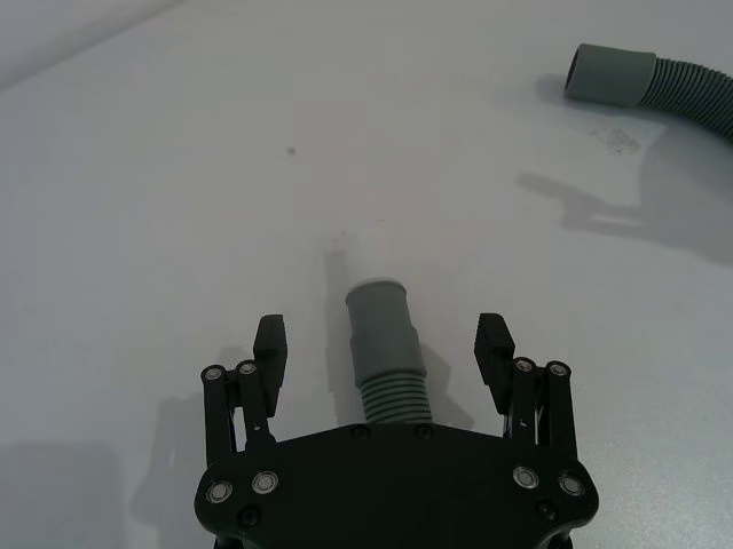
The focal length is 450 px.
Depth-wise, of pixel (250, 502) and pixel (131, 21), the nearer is pixel (250, 502).
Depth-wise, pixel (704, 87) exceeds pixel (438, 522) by 14.7 cm.
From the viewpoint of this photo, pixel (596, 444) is 17.4 cm away.
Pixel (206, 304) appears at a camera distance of 20.8 cm.
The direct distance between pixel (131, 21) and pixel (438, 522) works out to 37.1 cm.
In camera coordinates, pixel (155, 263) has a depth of 21.9 cm.
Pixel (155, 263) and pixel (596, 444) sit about 21.0 cm from each other.
